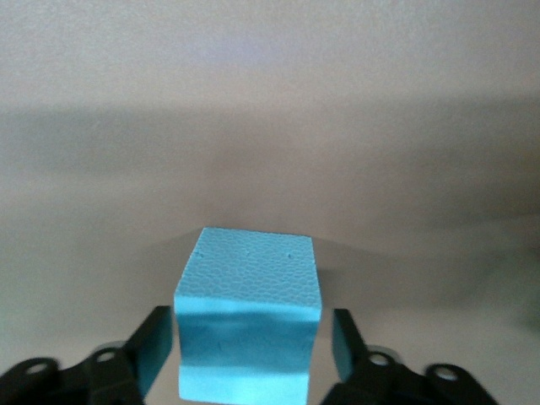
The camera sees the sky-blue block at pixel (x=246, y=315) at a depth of 5 in.
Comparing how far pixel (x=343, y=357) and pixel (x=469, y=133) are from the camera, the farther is pixel (x=469, y=133).
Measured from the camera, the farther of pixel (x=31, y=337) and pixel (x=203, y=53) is pixel (x=31, y=337).
